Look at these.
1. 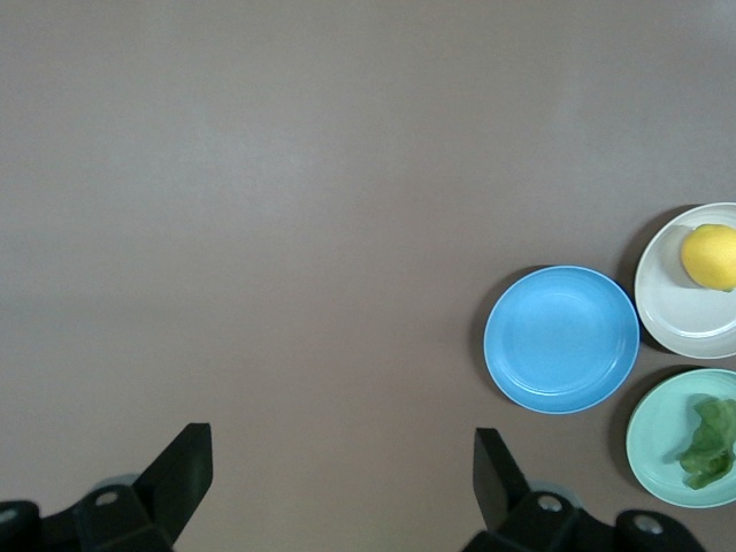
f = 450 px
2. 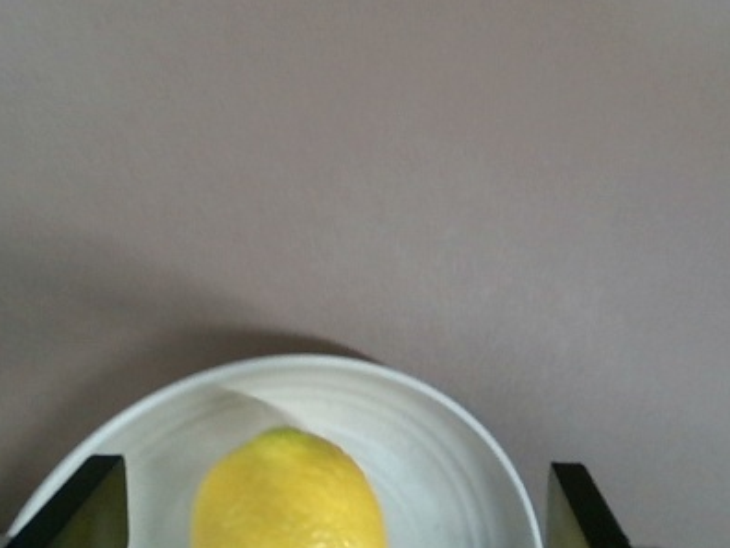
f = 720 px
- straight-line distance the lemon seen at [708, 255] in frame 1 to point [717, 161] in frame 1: 136 millimetres
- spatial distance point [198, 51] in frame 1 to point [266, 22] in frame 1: 94 millimetres
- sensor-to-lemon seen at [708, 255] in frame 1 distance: 512 millimetres
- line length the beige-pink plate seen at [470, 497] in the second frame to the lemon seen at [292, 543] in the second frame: 94 millimetres
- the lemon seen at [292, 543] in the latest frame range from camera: 198 millimetres
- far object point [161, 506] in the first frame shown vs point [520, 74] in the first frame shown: point [520, 74] in the first frame shown
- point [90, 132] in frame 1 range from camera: 579 millimetres
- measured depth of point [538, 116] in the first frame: 556 millimetres
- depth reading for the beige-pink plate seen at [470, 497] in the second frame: 271 millimetres
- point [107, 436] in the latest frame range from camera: 223 millimetres
